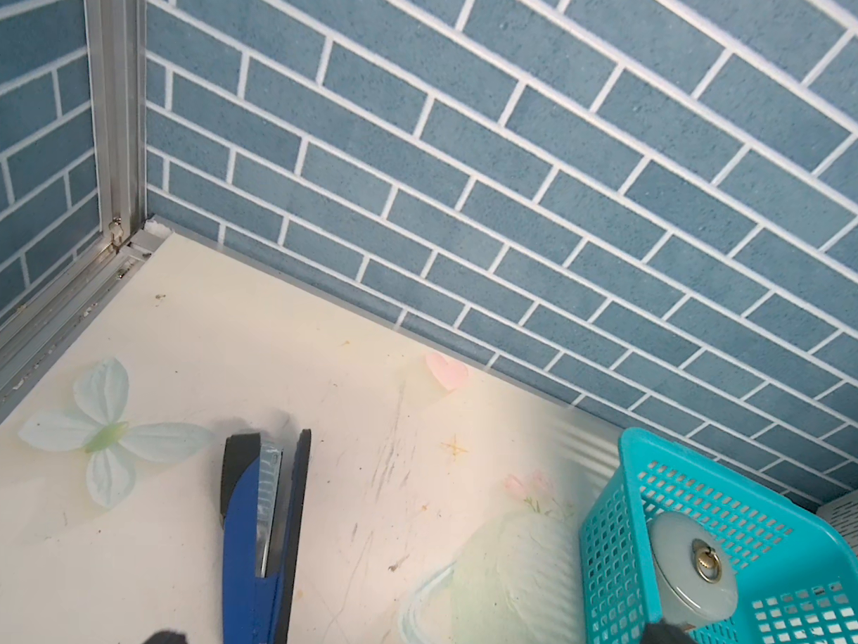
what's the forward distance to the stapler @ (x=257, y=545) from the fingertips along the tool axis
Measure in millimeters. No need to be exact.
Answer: 166
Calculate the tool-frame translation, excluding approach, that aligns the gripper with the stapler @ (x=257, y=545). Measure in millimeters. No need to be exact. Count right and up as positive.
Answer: (-103, -150)
